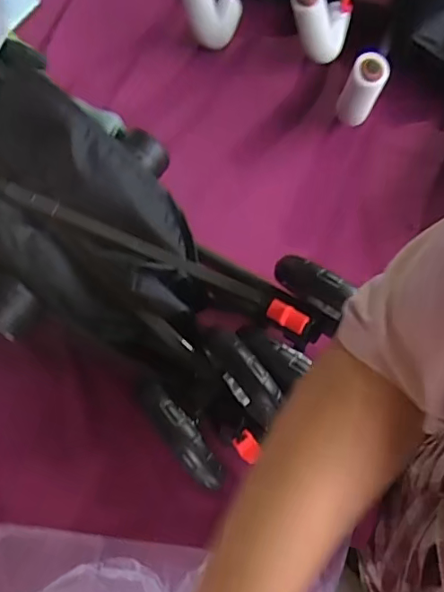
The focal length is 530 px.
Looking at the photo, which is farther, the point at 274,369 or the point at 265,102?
the point at 265,102

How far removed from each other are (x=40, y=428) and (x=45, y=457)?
35mm

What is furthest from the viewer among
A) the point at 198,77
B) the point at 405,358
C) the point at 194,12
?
the point at 198,77

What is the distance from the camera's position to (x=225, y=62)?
85.0 centimetres

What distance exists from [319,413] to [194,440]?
0.204m

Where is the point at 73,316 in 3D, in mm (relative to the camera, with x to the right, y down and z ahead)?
(-151, 22, 548)

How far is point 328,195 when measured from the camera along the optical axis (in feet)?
2.547

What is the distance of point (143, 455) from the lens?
586 mm

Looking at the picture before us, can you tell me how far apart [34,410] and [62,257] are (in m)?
0.185

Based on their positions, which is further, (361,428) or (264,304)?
(264,304)

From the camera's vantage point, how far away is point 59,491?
565 mm

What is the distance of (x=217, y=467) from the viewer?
48.7 centimetres

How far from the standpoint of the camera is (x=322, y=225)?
0.777 metres

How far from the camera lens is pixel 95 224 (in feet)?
1.868

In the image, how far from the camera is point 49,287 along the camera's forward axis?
0.534 metres

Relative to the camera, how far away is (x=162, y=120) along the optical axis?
3.274ft

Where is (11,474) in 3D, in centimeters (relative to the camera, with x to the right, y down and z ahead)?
(-22.9, 19.5, 57.3)

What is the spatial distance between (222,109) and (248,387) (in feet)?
2.056

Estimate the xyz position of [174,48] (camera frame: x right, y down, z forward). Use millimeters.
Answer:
(-71, -380, 866)

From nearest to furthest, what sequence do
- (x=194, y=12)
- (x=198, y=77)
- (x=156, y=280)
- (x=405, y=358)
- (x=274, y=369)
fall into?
(x=405, y=358), (x=274, y=369), (x=156, y=280), (x=194, y=12), (x=198, y=77)

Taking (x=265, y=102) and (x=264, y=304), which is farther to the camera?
(x=265, y=102)

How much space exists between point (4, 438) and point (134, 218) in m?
0.286

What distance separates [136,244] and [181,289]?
2.67 inches
